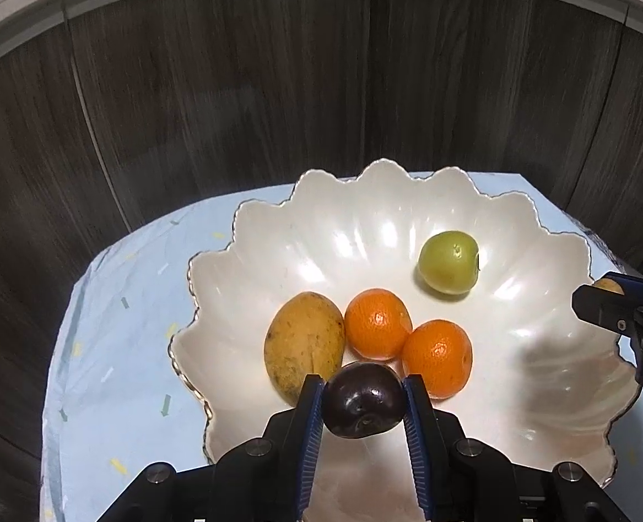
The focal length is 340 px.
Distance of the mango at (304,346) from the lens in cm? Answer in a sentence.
The mango at (304,346) appears at a camera distance of 18.8 cm.
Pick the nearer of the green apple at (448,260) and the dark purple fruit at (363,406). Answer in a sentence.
Of the two, the green apple at (448,260) and the dark purple fruit at (363,406), the one nearest the camera is the dark purple fruit.
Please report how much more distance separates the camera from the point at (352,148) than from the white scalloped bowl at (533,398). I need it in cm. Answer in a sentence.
The point at (352,148) is more remote from the camera than the white scalloped bowl at (533,398) by 44.4 cm.
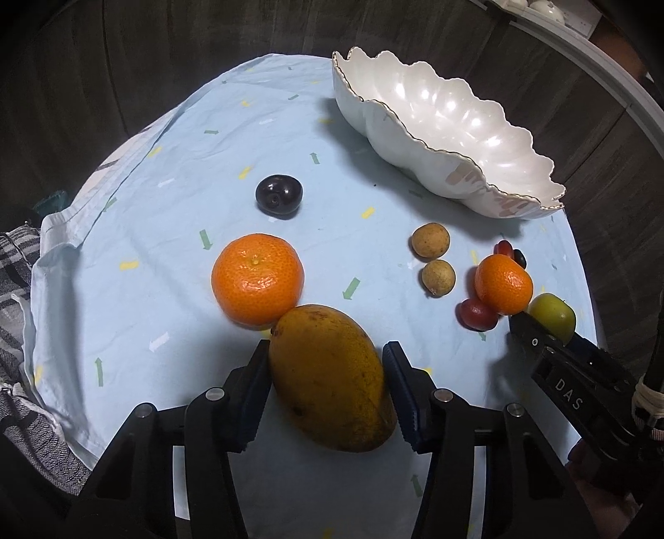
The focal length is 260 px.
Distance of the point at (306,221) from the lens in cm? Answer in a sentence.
The point at (306,221) appears at a camera distance of 16.4 cm.
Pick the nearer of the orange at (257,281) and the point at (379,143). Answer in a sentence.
Of the two, the orange at (257,281) and the point at (379,143), the one nearest the camera is the orange at (257,281).
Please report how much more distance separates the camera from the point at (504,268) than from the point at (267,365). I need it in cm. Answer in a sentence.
The point at (504,268) is more remote from the camera than the point at (267,365) by 4.0 cm.
